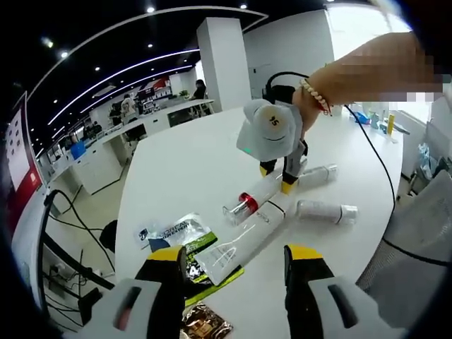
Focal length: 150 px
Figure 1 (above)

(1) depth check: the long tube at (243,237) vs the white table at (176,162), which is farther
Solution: white table
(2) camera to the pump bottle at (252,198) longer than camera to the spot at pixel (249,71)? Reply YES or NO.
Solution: NO.
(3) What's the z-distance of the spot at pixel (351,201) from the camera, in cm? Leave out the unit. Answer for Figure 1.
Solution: 24
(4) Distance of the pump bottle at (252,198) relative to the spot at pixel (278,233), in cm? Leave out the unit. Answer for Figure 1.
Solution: 8
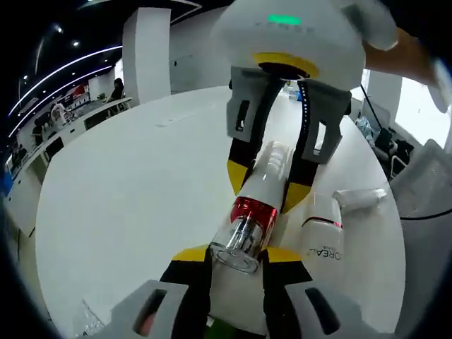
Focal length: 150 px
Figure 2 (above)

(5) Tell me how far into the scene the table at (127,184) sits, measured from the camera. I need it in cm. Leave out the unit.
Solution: 19
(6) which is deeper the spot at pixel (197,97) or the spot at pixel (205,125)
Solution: spot at pixel (197,97)
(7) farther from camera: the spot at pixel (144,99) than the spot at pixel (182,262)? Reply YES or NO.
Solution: YES.
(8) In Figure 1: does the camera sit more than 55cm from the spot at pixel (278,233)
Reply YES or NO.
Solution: NO.
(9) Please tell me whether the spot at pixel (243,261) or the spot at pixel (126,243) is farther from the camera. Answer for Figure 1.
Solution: spot at pixel (126,243)
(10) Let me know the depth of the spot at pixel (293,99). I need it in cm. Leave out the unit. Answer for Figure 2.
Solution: 83
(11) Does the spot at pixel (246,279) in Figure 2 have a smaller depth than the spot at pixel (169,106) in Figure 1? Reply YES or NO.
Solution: YES.
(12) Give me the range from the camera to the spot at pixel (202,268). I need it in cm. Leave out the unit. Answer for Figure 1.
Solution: 19
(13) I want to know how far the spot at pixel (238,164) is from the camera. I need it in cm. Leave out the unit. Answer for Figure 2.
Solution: 13
